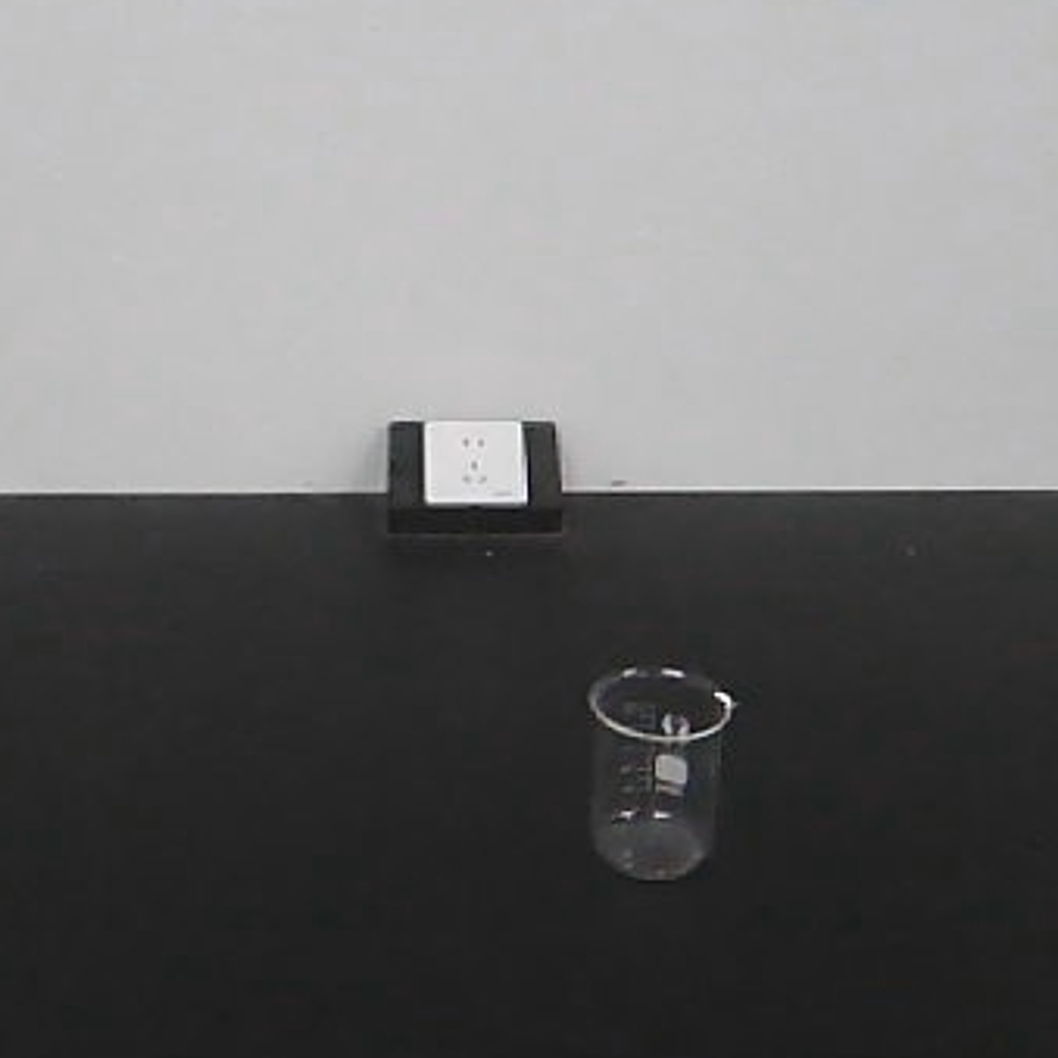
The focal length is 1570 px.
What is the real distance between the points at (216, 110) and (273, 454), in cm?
29.0
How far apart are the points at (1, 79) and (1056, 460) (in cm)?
95.1
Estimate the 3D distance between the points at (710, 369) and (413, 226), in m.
0.277
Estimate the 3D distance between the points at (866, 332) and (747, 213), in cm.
14.5
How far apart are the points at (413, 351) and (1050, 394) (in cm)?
55.7
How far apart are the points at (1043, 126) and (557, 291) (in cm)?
41.6
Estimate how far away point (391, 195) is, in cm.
126.7
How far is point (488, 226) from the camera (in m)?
1.278
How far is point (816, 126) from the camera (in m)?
1.254
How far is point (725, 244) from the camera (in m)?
1.288
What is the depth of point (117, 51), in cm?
121.7
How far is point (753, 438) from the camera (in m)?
1.350
